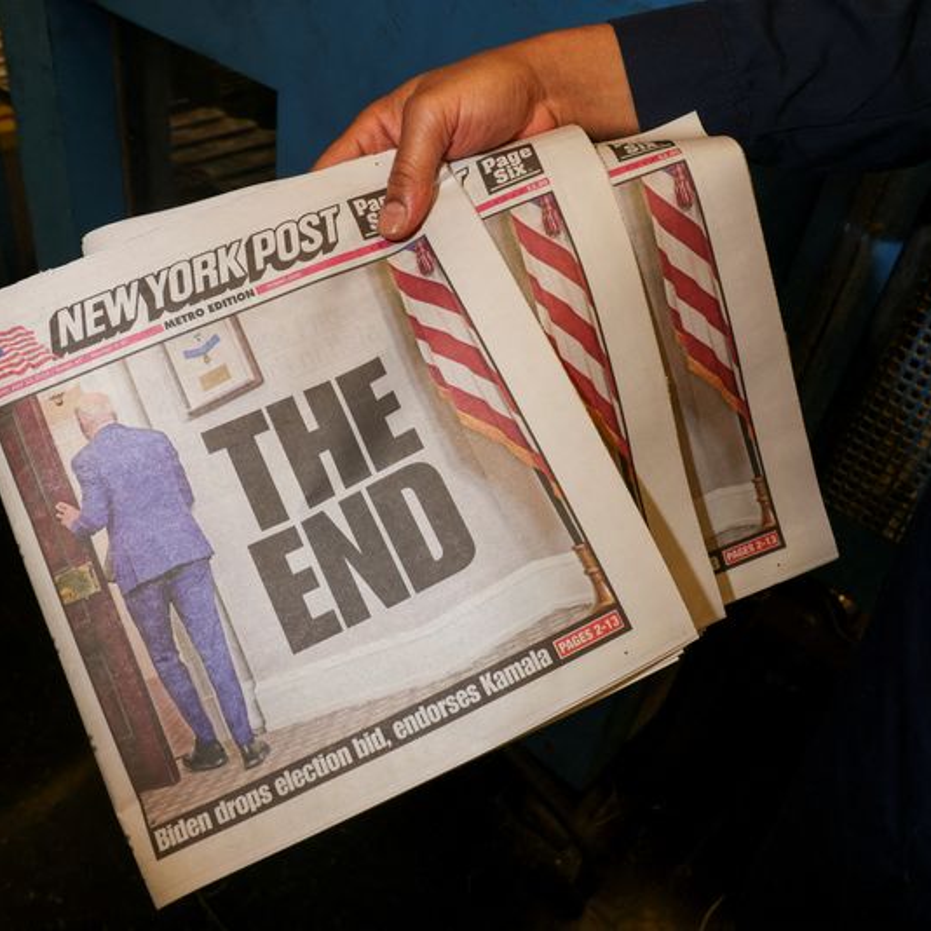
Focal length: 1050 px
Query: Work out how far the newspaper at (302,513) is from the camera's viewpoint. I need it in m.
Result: 0.515 m
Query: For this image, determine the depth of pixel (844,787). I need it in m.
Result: 0.606 m
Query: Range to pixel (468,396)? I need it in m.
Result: 0.520 m
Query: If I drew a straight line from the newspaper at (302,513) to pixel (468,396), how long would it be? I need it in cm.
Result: 10.0 cm
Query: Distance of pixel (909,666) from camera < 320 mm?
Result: Nope
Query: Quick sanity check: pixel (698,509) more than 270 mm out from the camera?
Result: Yep
